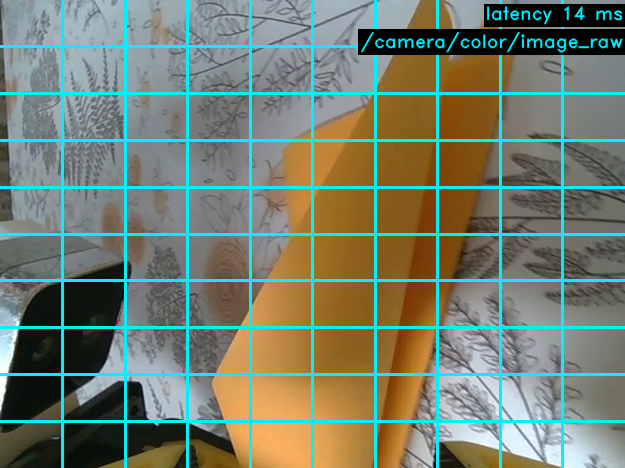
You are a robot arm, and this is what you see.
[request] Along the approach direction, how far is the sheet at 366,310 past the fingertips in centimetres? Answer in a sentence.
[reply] Measured along the approach axis, the fingertips are short of the sheet at 366,310 by 2.4cm.
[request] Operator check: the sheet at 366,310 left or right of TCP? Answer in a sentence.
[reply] To bring the tool in line with the sheet at 366,310, nudge it right.
